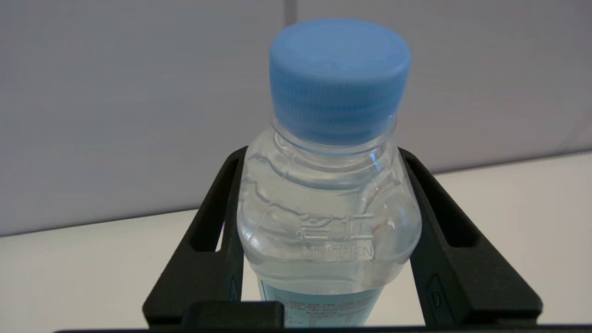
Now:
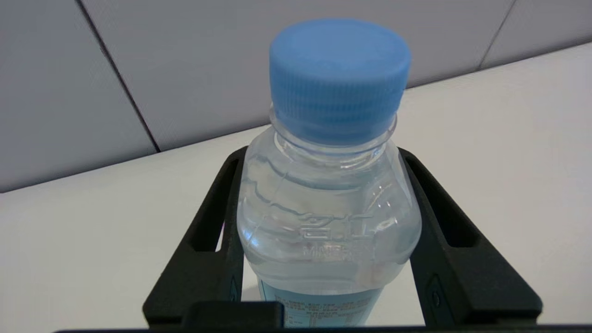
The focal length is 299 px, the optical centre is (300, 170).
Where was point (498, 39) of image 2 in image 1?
[580, 132]
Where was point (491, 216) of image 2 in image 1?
[579, 289]
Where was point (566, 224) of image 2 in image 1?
out of view
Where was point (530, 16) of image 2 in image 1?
out of view
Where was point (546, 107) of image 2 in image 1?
out of view
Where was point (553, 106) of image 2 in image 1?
out of view
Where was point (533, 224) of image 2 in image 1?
out of view
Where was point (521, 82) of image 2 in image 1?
out of view
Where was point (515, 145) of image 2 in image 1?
out of view
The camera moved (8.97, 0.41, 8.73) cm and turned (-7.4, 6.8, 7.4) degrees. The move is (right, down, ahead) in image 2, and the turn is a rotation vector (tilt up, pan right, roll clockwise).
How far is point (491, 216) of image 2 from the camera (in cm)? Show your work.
Match in image 1: (579, 289)
Lens distortion: small
Without the rotation = (579, 289) rotated by (7.4, -6.8, -7.4) degrees = (520, 208)
Shift in x = 520 - 491 = 29 px
Pixels from centre = 520 - 300 = 220 px
Depth = (focal length * move right - pixels from centre * move ahead) / shift = (299 * 8.97 - 220 * 8.73) / 29 = (2682.03 - 1920.6) / 29 = 761.43 / 29 = 26.3 cm
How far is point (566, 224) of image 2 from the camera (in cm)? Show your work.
Match in image 1: out of view, so can't triangulate
Depth: about 25.3 cm
